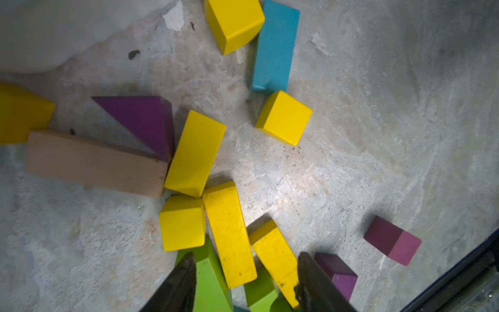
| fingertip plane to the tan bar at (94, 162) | 0.050 metres. |
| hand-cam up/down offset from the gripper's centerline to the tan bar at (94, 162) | Up 0.029 metres. |
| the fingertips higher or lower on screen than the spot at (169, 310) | Higher. |
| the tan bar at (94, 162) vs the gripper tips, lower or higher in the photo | Higher. |
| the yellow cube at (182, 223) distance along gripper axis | 0.034 metres. |
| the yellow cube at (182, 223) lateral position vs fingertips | Left 0.047 metres. |
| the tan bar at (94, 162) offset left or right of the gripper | Left 0.110 metres. |
